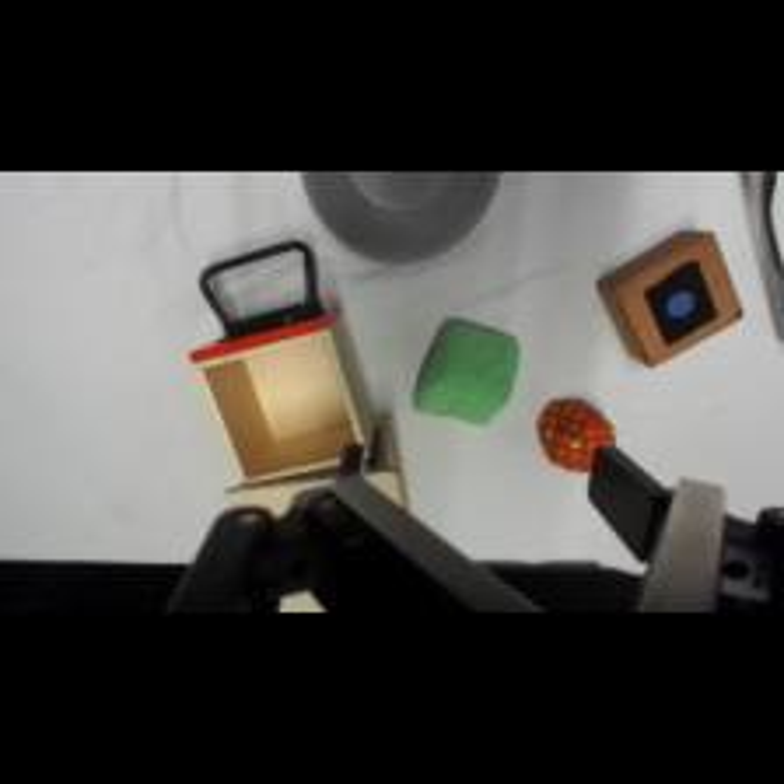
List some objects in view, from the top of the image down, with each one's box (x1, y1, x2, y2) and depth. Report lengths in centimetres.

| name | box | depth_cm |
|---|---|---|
| gray bowl | [301, 172, 500, 262] | 32.6 |
| brown wooden cube | [598, 231, 742, 368] | 36.9 |
| small wooden drawer box | [189, 242, 374, 490] | 43.7 |
| green block | [413, 322, 522, 427] | 39.1 |
| orange patterned ball | [539, 399, 616, 472] | 41.6 |

